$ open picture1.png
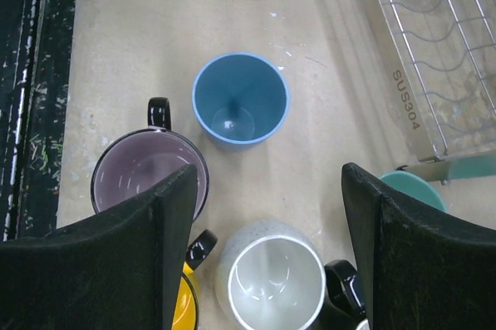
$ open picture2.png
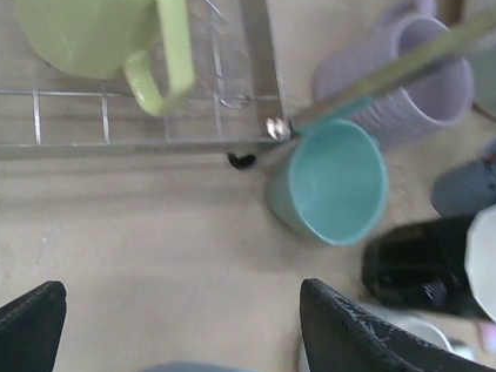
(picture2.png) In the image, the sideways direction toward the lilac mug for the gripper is right.
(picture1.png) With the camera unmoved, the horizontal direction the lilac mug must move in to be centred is right.
